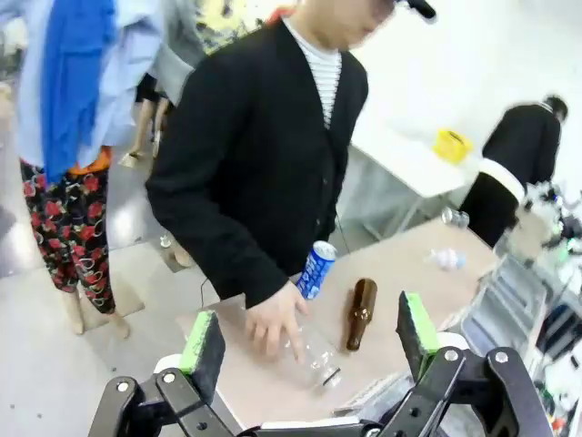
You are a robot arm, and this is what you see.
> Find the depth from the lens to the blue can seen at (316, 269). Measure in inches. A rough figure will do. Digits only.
25
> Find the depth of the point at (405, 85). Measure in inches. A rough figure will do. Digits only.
83
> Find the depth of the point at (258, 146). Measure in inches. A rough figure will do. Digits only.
22
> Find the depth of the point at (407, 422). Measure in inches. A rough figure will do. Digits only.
3
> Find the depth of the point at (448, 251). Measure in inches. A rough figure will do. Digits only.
38
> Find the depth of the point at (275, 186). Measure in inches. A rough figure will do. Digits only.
25
